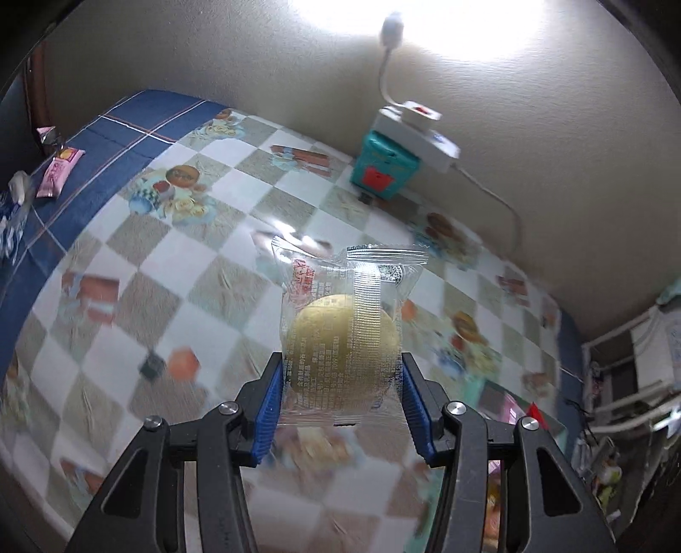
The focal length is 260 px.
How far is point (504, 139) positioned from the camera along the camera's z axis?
282mm

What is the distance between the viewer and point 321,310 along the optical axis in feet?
0.346

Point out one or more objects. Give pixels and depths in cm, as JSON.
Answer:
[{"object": "wrapped cake", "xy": [343, 353], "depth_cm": 10.3}]

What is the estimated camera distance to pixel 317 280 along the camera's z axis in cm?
11.2

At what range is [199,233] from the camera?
0.253m

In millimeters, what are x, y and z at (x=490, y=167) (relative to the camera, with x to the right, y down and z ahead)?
(239, -197, 328)

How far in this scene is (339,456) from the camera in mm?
210

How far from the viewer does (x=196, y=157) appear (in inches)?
11.56

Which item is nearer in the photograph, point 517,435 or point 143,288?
point 517,435

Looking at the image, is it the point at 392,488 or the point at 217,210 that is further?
the point at 217,210

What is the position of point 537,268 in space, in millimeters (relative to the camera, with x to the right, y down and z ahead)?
(422, -50, 439)

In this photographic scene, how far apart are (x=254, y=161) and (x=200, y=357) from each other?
272 mm

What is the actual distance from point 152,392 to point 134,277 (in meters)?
0.117

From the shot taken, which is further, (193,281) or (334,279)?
(193,281)

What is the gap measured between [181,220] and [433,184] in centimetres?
38.1

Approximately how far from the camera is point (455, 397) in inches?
10.94

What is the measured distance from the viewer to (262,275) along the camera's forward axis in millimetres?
261

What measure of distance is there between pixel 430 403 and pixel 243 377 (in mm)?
182
